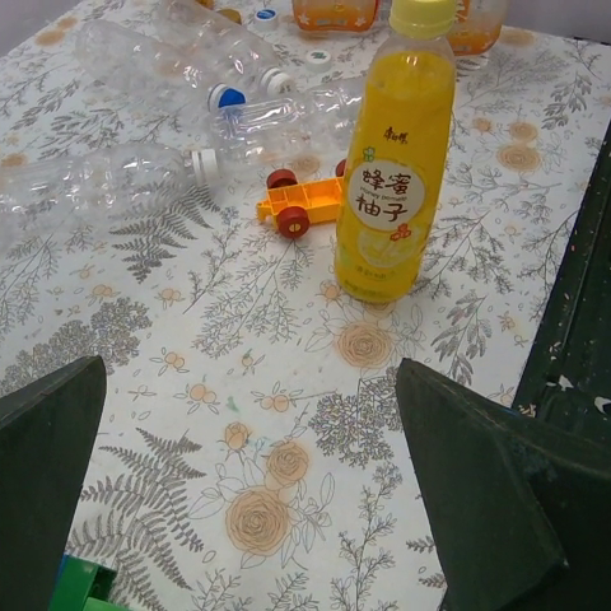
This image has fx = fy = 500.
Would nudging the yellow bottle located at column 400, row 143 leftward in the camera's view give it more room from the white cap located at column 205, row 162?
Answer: No
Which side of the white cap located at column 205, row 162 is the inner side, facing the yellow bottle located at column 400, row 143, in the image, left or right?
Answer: Right
